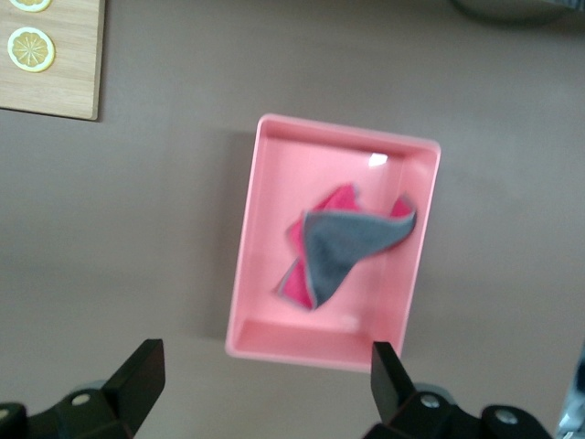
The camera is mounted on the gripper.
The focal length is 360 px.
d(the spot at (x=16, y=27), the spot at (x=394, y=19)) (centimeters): 53.9
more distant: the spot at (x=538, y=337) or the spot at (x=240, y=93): spot at (x=538, y=337)
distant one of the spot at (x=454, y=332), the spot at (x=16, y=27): spot at (x=454, y=332)
